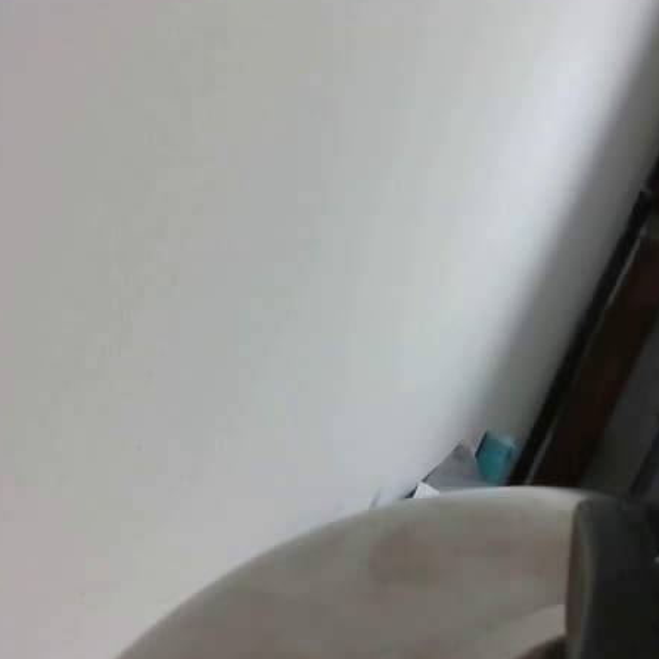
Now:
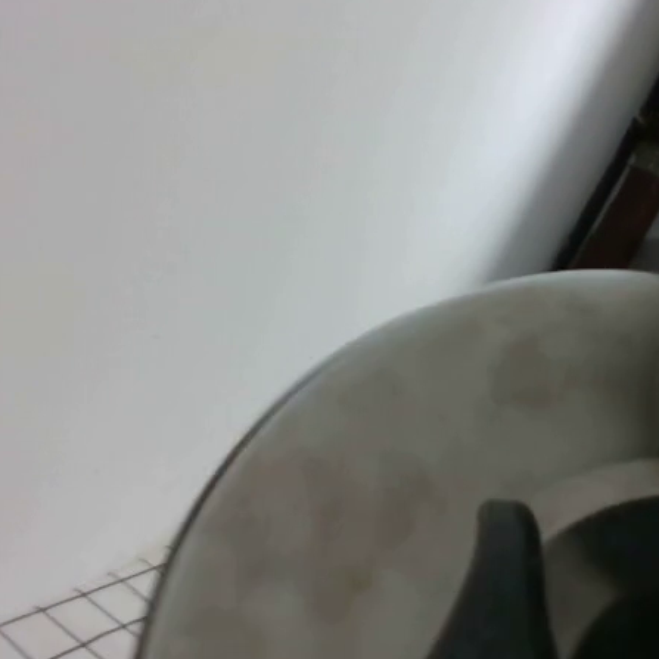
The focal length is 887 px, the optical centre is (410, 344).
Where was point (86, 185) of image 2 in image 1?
[53, 299]
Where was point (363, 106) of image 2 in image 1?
[346, 201]
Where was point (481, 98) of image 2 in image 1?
[471, 183]
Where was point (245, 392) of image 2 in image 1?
[247, 493]
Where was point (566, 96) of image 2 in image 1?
[563, 174]
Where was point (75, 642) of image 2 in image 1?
out of view
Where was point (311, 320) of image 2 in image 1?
[313, 415]
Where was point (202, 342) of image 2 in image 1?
[195, 446]
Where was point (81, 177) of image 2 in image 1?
[47, 292]
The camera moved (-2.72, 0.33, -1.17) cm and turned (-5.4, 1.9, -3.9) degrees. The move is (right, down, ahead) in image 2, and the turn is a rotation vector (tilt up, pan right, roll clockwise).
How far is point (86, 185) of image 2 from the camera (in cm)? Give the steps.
In image 1: (53, 299)
Lens distortion: small
Corrected for the turn = (53, 299) rotated by (5.4, -1.9, 3.9) degrees = (21, 187)
Disparity in x = 21 - 86 = -65 px
Pixels from centre = 21 - 410 = -389 px
Depth = (focal length · move right - pixels from centre · move ahead) / disparity = (887 · (-2.72) - (-389) · (-1.17)) / (-65) = (-2412.64 - 455.13) / (-65) = -2867.77 / (-65) = 44.1 cm
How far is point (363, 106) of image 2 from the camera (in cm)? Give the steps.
In image 1: (346, 201)
Lens distortion: small
Corrected for the turn = (346, 201) rotated by (5.4, -1.9, 3.9) degrees = (328, 108)
Disparity in x = 328 - 363 = -35 px
Pixels from centre = 328 - 410 = -82 px
Depth = (focal length · move right - pixels from centre · move ahead) / disparity = (887 · (-2.72) - (-82) · (-1.17)) / (-35) = (-2412.64 - 95.94) / (-35) = -2508.58 / (-35) = 71.7 cm
